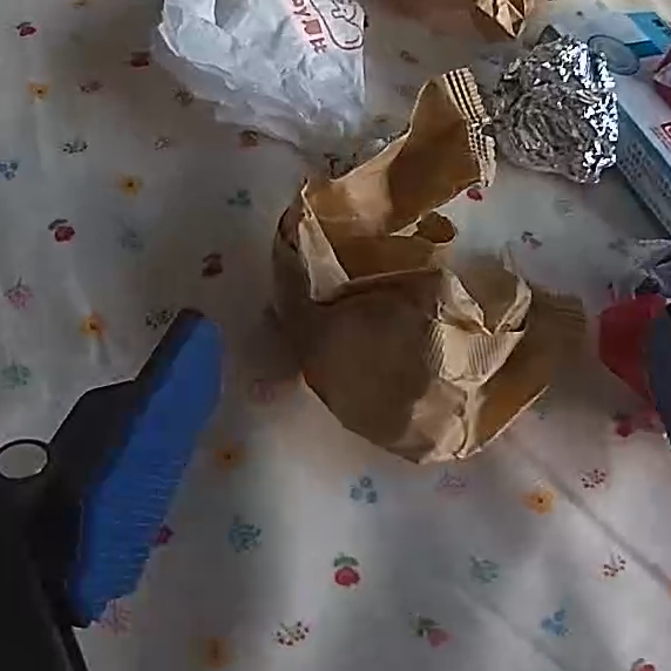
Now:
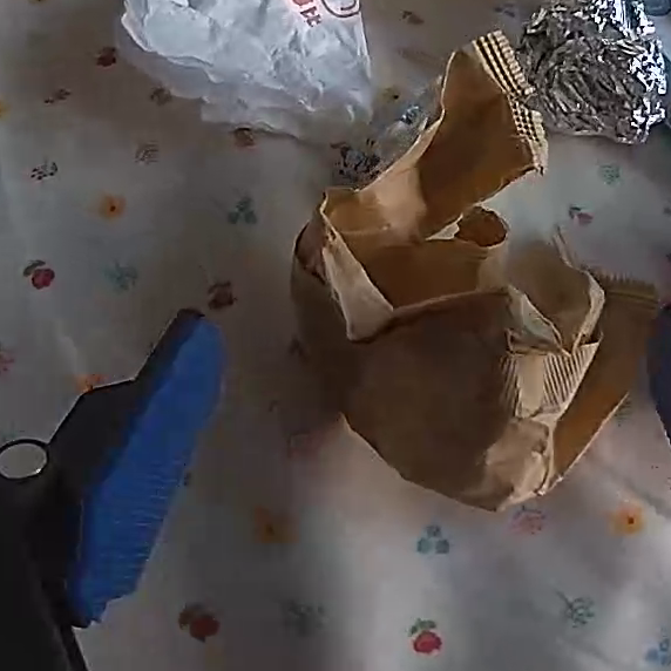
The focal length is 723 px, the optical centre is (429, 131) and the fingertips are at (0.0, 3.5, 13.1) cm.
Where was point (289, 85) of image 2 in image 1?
[292, 99]
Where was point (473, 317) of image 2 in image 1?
[414, 292]
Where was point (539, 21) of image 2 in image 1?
[514, 69]
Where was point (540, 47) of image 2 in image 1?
[513, 92]
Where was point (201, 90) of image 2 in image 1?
[218, 95]
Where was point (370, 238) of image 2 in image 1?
[341, 225]
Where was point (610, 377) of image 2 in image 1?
[536, 370]
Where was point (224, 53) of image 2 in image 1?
[241, 67]
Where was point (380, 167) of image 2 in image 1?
[354, 166]
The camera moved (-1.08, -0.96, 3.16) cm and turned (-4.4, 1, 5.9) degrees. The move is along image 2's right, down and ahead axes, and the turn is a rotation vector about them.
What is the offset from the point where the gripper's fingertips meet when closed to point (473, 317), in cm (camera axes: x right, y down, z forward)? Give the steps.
In image 1: (414, 292)
Lens distortion: small
Without the rotation = (414, 292) rotated by (4.4, -1, -5.9) degrees = (415, 236)
Parallax in y = 236 − 317 = -81 px
Pixels from centre = 236 − 131 = 105 px
Depth = (focal length × move down − pixels from centre × move ahead) / parallax = (723 × (-0.96) − 105 × 3.16) / (-81) = (-694.08 − 331.8) / (-81) = -1025.88 / (-81) = 12.7 cm
Right of the camera = (x − centre x) × depth / focal length = (473 − 429) × 12.7 / 723 = 0.8 cm
Down from the camera = (y − centre y) × depth / focal length = (317 − 131) × 12.7 / 723 = 3.3 cm
From the fingertips = (right, down, depth) − fingertips = (0.8, 3.3, 12.7) − (0.0, 3.5, 13.1) = (0.8, -0.2, -0.4) cm
Would the fingertips close on that exact spot? yes
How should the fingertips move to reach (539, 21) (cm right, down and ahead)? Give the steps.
In image 1: (514, 69)
Lens distortion: small
Without the rotation = (514, 69) rotated by (4.4, -1, -5.9) degrees = (492, 5)
Parallax in x = 492 − 539 = -47 px
Pixels from centre = 492 − 429 = 63 px
Depth = (focal length × move right − pixels from centre × move ahead) / parallax = (723 × (-1.08) − 63 × 3.16) / (-47) = (-780.84 − 199.08) / (-47) = -979.92 / (-47) = 20.8 cm
Right of the camera = (x − centre x) × depth / focal length = (539 − 429) × 20.8 / 723 = 3.2 cm
Down from the camera = (y − centre y) × depth / focal length = (21 − 131) × 20.8 / 723 = -3.2 cm
From the fingertips = (right, down, depth) − fingertips = (3.2, -3.2, 20.8) − (0.0, 3.5, 13.1) = (3.2, -6.7, 7.7) cm
Would the fingertips close on that exact spot? no
